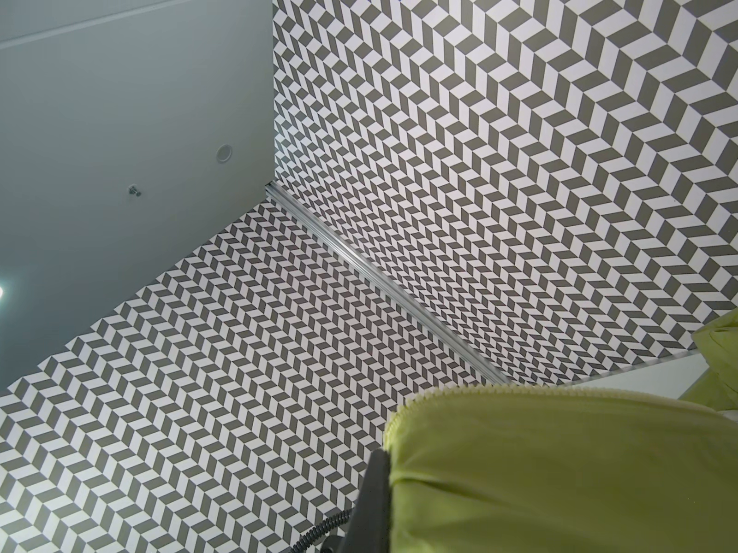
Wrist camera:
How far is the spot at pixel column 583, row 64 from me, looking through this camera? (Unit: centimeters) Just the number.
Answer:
39
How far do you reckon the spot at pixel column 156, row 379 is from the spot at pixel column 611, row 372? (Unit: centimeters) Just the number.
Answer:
104
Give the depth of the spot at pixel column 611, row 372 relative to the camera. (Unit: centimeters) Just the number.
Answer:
67
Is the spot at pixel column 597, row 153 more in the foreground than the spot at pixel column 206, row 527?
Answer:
yes
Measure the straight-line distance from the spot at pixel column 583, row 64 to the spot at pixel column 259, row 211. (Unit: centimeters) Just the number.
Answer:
83
